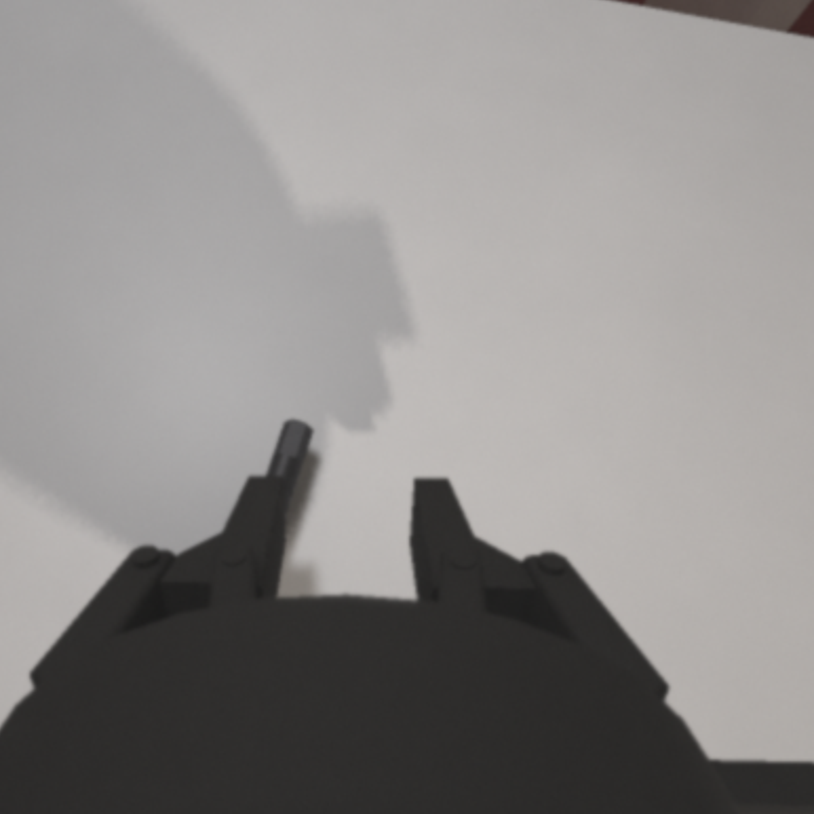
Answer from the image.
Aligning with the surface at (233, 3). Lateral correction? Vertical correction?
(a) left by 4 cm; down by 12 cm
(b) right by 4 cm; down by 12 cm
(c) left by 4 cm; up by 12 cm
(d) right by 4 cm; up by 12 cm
c
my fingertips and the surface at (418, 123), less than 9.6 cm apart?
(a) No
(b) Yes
a
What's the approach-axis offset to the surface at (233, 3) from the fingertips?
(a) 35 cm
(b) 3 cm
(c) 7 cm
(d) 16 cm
d
